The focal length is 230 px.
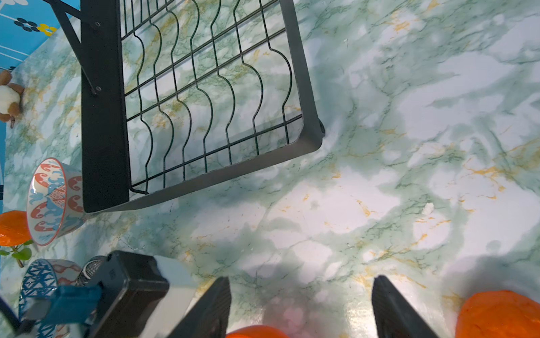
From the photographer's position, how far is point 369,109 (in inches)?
8.03

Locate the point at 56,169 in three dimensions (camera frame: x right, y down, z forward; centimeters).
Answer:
(-34.1, -0.1, 40.7)

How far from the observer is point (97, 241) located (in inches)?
15.08

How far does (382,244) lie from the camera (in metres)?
0.193

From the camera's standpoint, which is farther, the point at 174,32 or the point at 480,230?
the point at 174,32

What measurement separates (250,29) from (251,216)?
207 mm

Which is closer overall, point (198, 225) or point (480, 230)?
point (480, 230)

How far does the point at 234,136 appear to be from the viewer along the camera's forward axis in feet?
0.896

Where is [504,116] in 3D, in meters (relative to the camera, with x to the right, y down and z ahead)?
(0.184, -0.038, 0.156)

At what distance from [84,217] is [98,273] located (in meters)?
0.315

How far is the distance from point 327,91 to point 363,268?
16.2 cm

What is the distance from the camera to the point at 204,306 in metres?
0.084

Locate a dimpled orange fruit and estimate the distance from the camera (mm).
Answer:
(518, 330), 111 mm

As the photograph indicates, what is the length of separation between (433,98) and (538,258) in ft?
0.437

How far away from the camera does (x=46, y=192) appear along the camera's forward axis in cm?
41.9

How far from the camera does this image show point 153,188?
33.2 centimetres

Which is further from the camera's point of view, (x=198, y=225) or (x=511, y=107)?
(x=198, y=225)

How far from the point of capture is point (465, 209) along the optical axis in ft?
0.544
